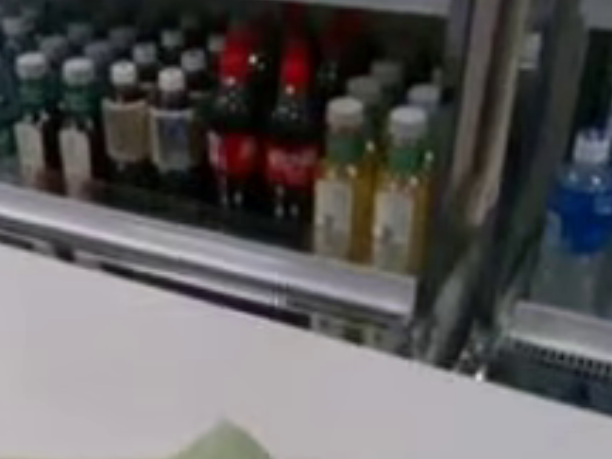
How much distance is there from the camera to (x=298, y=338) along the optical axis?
0.31 m

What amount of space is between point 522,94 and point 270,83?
305 millimetres

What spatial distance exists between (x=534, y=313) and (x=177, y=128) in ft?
1.50

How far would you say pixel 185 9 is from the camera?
1.32 meters

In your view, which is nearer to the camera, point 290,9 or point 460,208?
point 460,208

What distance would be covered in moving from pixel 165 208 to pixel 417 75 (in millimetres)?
341

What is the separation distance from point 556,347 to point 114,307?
738 millimetres

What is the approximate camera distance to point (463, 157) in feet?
3.12

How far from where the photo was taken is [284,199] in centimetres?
113.2

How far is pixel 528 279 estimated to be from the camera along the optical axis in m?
1.03

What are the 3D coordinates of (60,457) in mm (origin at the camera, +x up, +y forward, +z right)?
(-65, 259, -70)

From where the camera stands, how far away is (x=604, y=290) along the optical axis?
40.58 inches

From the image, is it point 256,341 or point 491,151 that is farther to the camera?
point 491,151

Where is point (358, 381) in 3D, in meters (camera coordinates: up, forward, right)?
(-0.047, 0.295, 0.015)

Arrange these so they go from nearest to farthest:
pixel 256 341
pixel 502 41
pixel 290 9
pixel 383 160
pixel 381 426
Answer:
pixel 381 426 → pixel 256 341 → pixel 502 41 → pixel 383 160 → pixel 290 9

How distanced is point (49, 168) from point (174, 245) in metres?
0.24

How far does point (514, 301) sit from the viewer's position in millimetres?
1016

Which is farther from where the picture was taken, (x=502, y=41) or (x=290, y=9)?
(x=290, y=9)

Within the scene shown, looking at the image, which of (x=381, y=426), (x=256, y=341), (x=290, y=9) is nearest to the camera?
(x=381, y=426)

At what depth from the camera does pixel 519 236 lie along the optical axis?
100.4 centimetres

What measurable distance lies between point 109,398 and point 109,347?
2.7cm

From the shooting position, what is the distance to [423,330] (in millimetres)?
1025

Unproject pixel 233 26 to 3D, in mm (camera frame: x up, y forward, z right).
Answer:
(264, 1283, -101)
